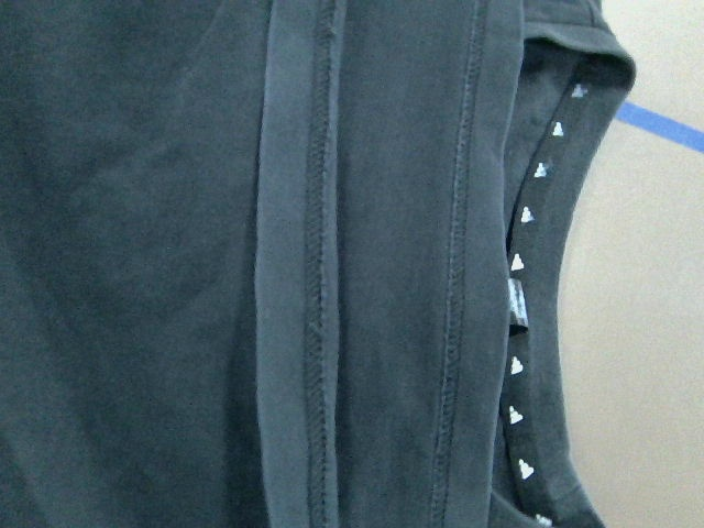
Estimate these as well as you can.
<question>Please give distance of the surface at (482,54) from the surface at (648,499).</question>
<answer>~0.190 m</answer>
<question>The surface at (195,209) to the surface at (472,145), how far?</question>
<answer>~0.105 m</answer>
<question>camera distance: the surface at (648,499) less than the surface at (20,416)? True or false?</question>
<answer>false</answer>
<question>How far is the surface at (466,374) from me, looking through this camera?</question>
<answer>~0.174 m</answer>
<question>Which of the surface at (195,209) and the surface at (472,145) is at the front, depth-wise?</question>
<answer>the surface at (195,209)</answer>
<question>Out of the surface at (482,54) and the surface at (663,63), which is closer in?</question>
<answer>the surface at (482,54)</answer>
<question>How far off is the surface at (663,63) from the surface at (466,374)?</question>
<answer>~0.179 m</answer>
